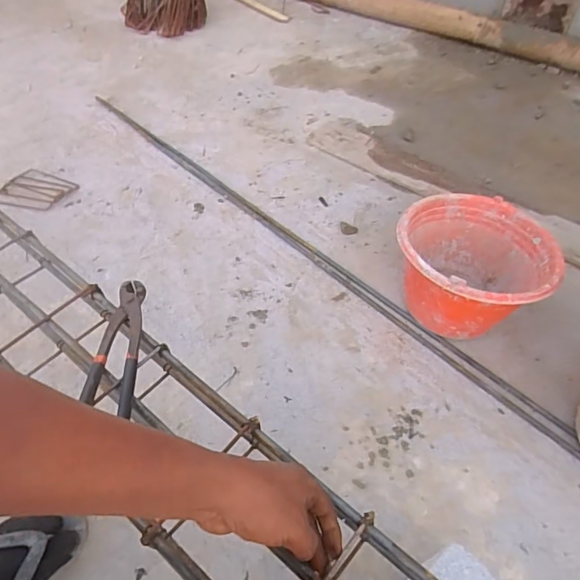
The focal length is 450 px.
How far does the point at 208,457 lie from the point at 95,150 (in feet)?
3.860

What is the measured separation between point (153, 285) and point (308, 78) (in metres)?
0.982

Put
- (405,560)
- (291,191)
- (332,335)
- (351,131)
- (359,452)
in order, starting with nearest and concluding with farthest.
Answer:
1. (405,560)
2. (359,452)
3. (332,335)
4. (291,191)
5. (351,131)

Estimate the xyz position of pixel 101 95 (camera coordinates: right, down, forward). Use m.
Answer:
(-0.623, -0.643, 1.509)

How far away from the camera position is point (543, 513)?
0.625 m

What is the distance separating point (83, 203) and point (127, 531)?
791mm

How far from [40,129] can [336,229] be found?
99.0 cm

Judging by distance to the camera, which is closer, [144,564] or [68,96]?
[144,564]

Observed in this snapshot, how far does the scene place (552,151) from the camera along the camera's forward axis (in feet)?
3.940

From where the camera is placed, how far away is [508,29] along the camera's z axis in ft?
4.728

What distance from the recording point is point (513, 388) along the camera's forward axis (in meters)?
0.739

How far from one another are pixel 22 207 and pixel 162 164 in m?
0.354

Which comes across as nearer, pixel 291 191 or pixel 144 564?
pixel 144 564

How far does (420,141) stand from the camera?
1.257 meters

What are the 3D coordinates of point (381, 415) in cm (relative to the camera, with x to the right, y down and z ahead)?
(14.5, 20.0, 71.5)

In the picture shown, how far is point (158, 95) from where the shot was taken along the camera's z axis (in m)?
1.523

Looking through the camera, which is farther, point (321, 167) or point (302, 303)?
point (321, 167)

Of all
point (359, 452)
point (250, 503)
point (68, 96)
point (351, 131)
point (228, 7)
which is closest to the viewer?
point (250, 503)

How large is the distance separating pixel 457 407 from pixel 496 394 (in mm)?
70

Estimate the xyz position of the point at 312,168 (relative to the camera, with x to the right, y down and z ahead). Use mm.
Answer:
(56, -305, 1144)

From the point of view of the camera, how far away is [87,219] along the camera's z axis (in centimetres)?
107.2

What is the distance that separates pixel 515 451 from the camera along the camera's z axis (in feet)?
2.219

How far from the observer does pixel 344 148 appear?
3.895 ft
